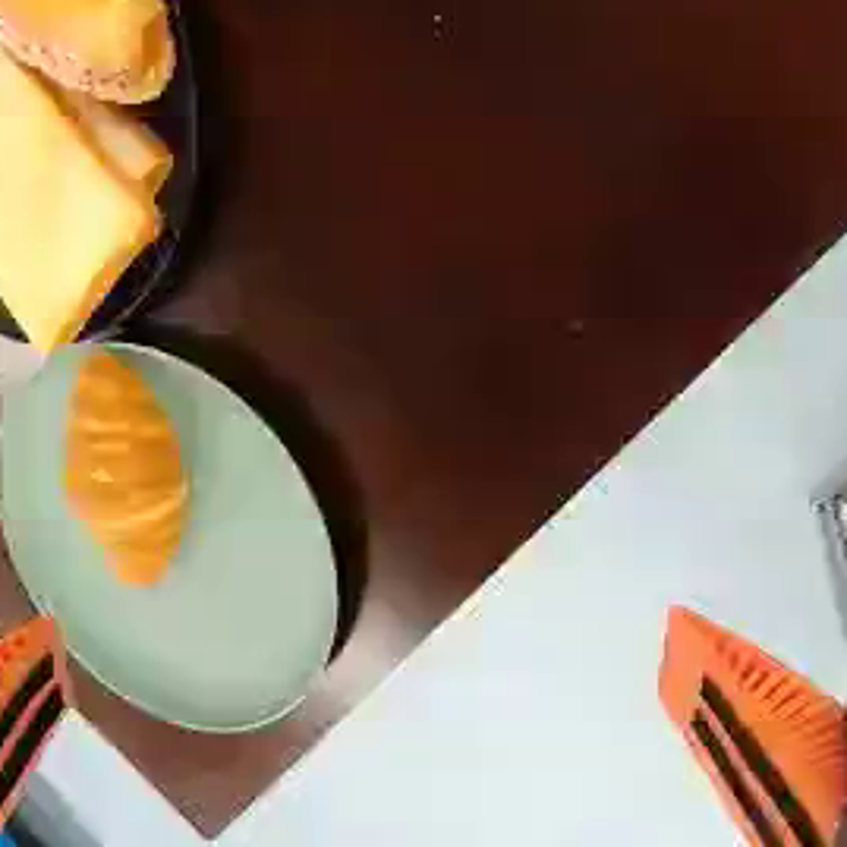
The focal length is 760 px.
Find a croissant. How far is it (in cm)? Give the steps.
Position in the image: (124, 464)
Opposite edges: (125, 363), (125, 580)
Apparent size = 580 − 363 = 217 px
Actual size ≈ 13.2 cm
Distance from the camera = focal length × actual size ÷ apparent size = 760 × 13.2 ÷ 217 = 46.2 cm
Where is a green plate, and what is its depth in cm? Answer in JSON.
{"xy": [215, 647], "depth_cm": 48.7}
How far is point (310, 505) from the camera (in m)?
0.408
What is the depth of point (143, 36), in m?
0.328
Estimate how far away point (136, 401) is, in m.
0.431
